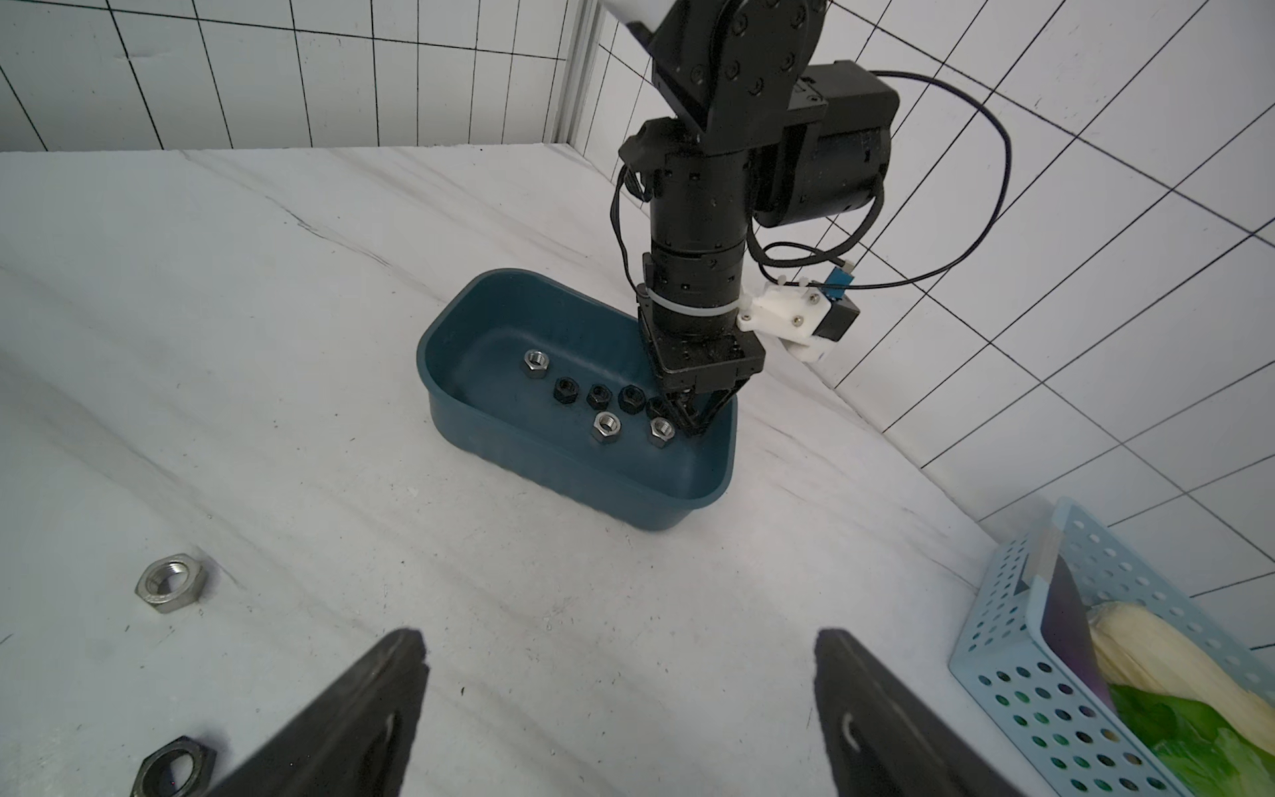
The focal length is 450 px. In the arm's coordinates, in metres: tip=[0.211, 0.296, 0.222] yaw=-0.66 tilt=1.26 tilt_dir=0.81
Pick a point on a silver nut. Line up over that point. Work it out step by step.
Silver nut: at (170, 585)
Spot straight below the gripper: (499, 782)
Offset right in the picture ≈ -0.192 m
Offset up in the picture ≈ 0.069 m
Picture right, in the arm's axes = (cos(yaw), sin(yaw)) = (cos(-0.66), sin(-0.66)) = (0.790, -0.613)
Picture up, in the arm's axes = (-sin(yaw), cos(yaw)) = (0.613, 0.790)
Move = offset right * picture right + offset up * picture up = -0.192 * (0.790, -0.613) + 0.069 * (0.613, 0.790) = (-0.109, 0.172) m
Goal = tip + move = (0.211, 0.296) + (-0.109, 0.172) = (0.102, 0.468) m
Distance to move = sqrt((-0.109)^2 + 0.172^2) = 0.204 m
Lined up before moving (within 0.02 m)? 0.204 >= 0.02, so no
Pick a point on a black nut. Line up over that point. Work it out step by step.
Black nut: at (564, 386)
Spot straight below the gripper: (499, 782)
Offset right in the picture ≈ 0.005 m
Offset up in the picture ≈ 0.270 m
Picture right, in the arm's axes = (cos(yaw), sin(yaw)) = (cos(-0.66), sin(-0.66)) = (0.790, -0.613)
Picture up, in the arm's axes = (-sin(yaw), cos(yaw)) = (0.613, 0.790)
Move = offset right * picture right + offset up * picture up = 0.005 * (0.790, -0.613) + 0.270 * (0.613, 0.790) = (0.169, 0.210) m
Goal = tip + move = (0.211, 0.296) + (0.169, 0.210) = (0.380, 0.506) m
Distance to move = sqrt(0.169^2 + 0.210^2) = 0.270 m
Lined up before moving (within 0.02 m)? 0.270 >= 0.02, so no
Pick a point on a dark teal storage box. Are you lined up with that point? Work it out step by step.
Dark teal storage box: at (493, 391)
Spot straight below the gripper: (499, 782)
Offset right in the picture ≈ -0.056 m
Offset up in the picture ≈ 0.249 m
Picture right, in the arm's axes = (cos(yaw), sin(yaw)) = (cos(-0.66), sin(-0.66)) = (0.790, -0.613)
Picture up, in the arm's axes = (-sin(yaw), cos(yaw)) = (0.613, 0.790)
Move = offset right * picture right + offset up * picture up = -0.056 * (0.790, -0.613) + 0.249 * (0.613, 0.790) = (0.108, 0.231) m
Goal = tip + move = (0.211, 0.296) + (0.108, 0.231) = (0.319, 0.527) m
Distance to move = sqrt(0.108^2 + 0.231^2) = 0.255 m
Lined up (within 0.02 m)? 0.255 >= 0.02, so no
